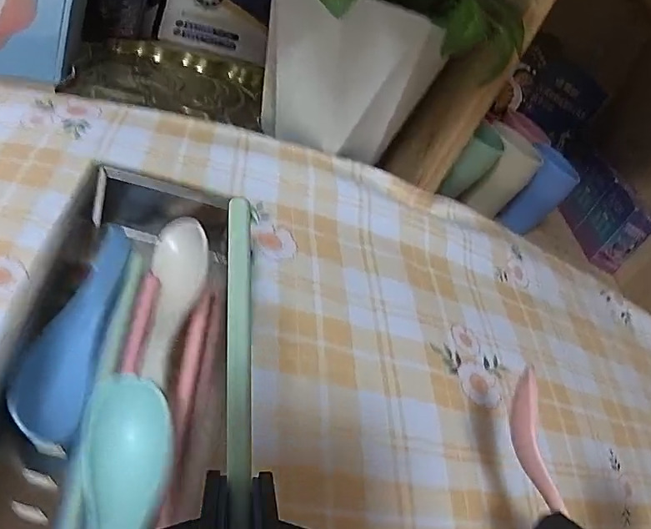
Measured in 3D, the distance from the spot at [1, 527] to the blue spoon seen at [66, 366] is 3 in.
The distance from the camera to the blue spoon seen at [66, 366] is 8 in.
Between the teal spoon seen at [128, 458] and the long green chopstick seen at [238, 333], the distance is 3 in.
In this image, the depth of the steel utensil tray seen at [107, 191] is roughly 11 in.
The brass dish seen at [174, 74] is farther from the camera than the long green chopstick seen at [238, 333] by 16 in.
In camera coordinates, the white spoon seen at [178, 270] has a depth of 11 in.
